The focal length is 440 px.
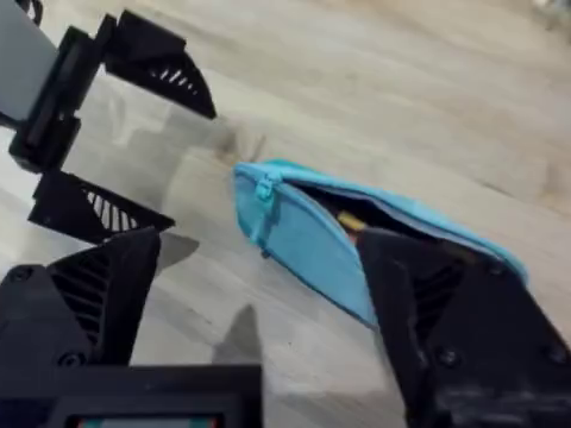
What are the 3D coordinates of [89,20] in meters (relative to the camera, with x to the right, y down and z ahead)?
(-0.249, -0.246, 0.533)

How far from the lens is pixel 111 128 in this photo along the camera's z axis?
0.468 meters

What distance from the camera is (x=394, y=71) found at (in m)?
0.456

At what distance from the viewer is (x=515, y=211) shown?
39.2 centimetres

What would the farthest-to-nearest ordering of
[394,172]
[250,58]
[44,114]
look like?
[250,58]
[394,172]
[44,114]

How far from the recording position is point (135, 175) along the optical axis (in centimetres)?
44.4

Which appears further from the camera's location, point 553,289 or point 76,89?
point 553,289

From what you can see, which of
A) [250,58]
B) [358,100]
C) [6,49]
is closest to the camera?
[6,49]

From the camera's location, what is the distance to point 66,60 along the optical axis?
0.965 feet

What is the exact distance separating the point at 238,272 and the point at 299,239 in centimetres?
8.0

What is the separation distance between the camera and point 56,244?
42.4 centimetres

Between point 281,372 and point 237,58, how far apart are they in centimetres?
33.4

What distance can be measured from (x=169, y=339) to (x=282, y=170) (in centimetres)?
18.4

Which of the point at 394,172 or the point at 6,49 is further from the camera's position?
the point at 394,172

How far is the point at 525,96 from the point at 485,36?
0.080 metres

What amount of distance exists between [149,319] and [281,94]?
0.862 feet

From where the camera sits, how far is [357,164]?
0.423 meters

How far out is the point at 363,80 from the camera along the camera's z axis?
45.6 cm

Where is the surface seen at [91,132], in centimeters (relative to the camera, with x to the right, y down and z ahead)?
(-21.7, -9.1, 46.9)

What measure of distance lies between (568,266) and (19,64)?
0.434 meters

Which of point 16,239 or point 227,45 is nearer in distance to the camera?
point 16,239

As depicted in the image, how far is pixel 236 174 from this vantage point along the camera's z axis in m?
0.359

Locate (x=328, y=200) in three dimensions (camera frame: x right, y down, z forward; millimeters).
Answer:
(32, -10, 325)
